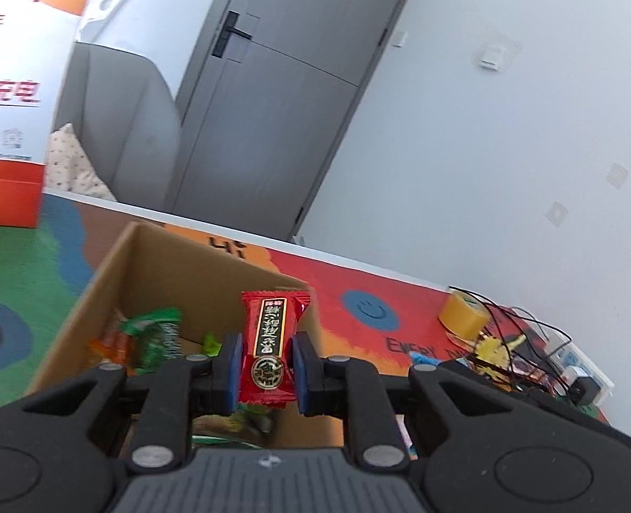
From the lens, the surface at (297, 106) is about 1873mm away.
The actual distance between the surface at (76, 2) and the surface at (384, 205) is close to 1415mm.
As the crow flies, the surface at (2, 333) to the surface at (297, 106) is 1834mm.
